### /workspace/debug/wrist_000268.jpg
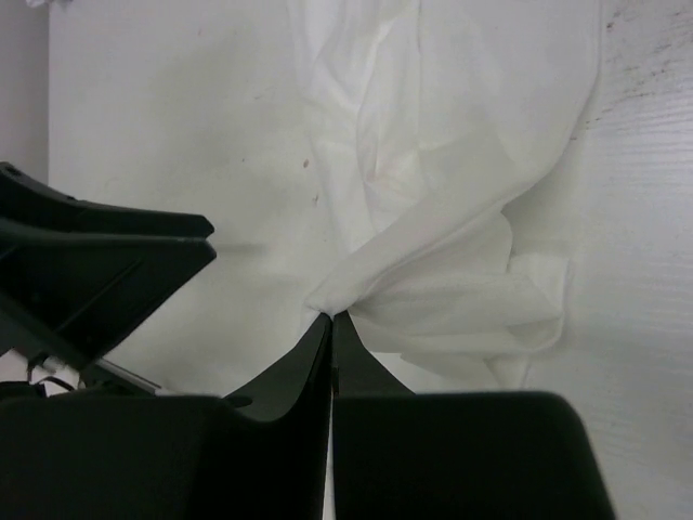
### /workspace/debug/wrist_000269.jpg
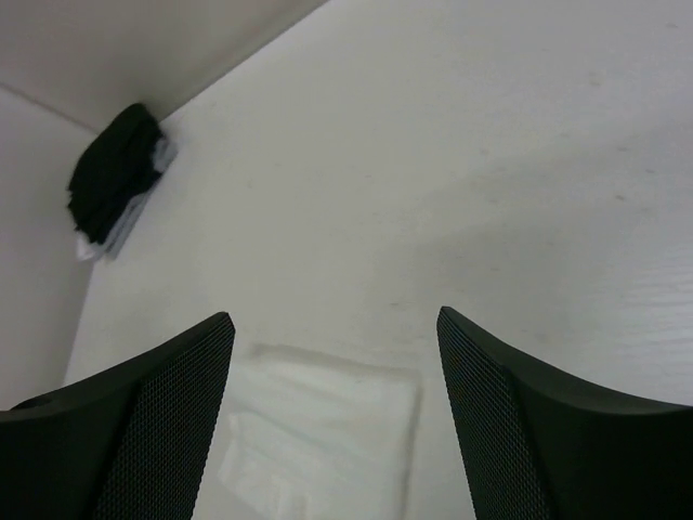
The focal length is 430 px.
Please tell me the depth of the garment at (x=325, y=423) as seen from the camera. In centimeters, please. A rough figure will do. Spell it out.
thirty-two centimetres

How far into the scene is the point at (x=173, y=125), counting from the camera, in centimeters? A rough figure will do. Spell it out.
sixty-eight centimetres

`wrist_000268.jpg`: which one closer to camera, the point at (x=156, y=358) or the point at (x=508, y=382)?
the point at (x=508, y=382)

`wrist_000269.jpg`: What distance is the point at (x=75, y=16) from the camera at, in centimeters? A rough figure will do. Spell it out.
fifty-seven centimetres

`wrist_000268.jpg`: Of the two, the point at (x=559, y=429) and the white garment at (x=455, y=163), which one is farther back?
the white garment at (x=455, y=163)

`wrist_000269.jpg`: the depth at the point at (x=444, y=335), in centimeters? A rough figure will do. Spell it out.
fourteen centimetres

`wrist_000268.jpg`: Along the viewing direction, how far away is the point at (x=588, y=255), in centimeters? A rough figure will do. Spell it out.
nineteen centimetres

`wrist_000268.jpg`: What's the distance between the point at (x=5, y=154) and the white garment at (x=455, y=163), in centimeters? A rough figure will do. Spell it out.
sixty-nine centimetres

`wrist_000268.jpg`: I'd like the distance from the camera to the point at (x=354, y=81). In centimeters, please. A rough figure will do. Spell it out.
twenty-seven centimetres

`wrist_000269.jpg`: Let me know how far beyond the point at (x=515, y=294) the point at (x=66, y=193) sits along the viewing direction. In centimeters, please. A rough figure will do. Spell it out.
fifty-two centimetres

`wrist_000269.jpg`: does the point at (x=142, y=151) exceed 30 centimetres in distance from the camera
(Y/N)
Y

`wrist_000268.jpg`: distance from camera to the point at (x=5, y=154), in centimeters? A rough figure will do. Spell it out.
sixty-two centimetres

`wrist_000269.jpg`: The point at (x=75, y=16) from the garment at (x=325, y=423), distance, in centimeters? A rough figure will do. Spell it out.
sixty-three centimetres

